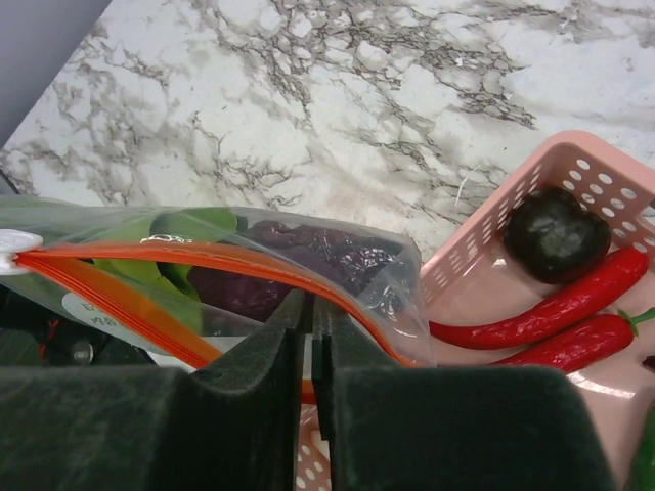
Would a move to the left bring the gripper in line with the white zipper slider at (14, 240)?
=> Yes
